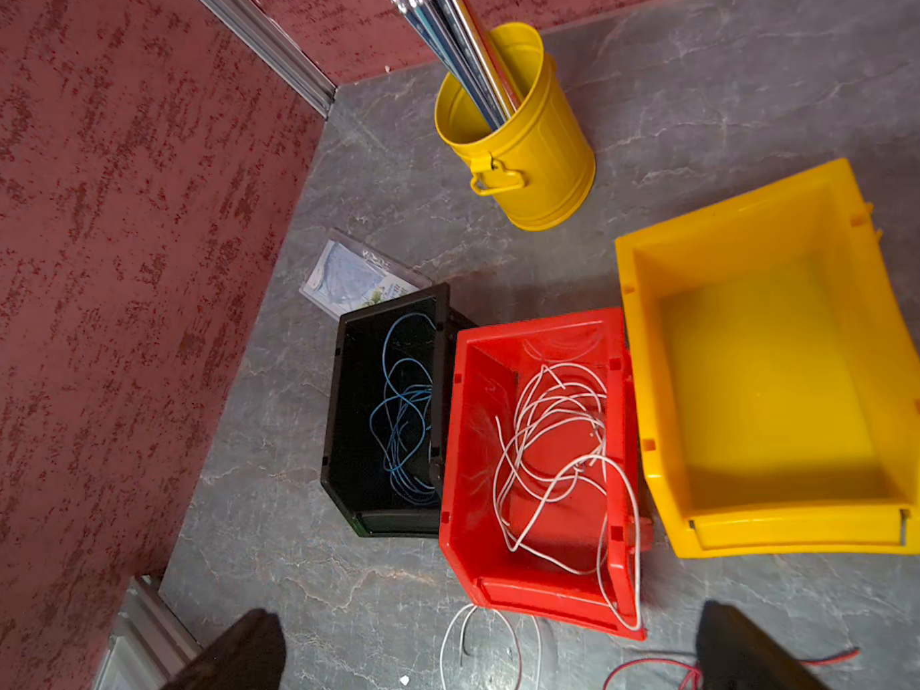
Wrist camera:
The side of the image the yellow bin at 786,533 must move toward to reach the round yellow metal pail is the left.
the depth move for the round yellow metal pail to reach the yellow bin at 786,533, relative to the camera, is closer
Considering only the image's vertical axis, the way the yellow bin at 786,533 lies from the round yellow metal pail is down.
